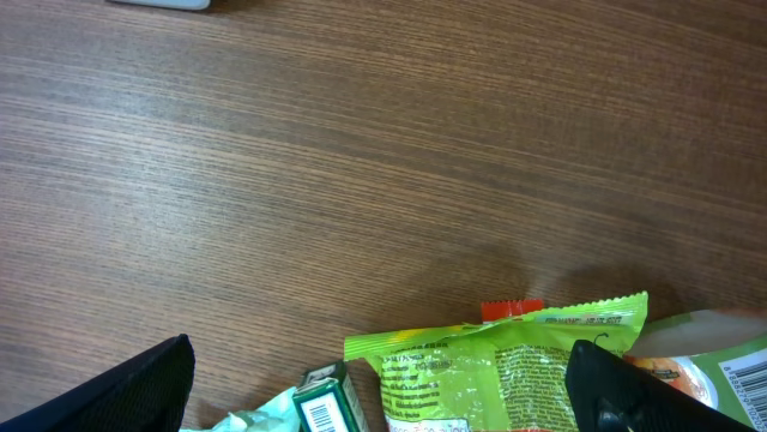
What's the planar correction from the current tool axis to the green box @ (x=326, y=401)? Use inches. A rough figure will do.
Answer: The sideways and vertical offset from the gripper's axis to the green box @ (x=326, y=401) is 1 in to the left and 4 in down.
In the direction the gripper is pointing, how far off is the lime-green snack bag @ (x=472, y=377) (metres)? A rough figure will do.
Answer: Roughly 0.06 m ahead of the tips.
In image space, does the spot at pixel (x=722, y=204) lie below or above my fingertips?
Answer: The spot at pixel (x=722, y=204) appears above the fingertips in the photo.
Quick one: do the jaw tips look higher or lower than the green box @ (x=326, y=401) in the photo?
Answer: In the photo, the jaw tips appear higher than the green box @ (x=326, y=401).
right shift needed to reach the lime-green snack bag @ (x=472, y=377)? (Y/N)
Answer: Y
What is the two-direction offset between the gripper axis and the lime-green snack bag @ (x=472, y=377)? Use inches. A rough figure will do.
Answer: Go 2 in to the right and 3 in down.
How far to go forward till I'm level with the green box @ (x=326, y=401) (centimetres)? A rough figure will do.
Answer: 7 cm forward.
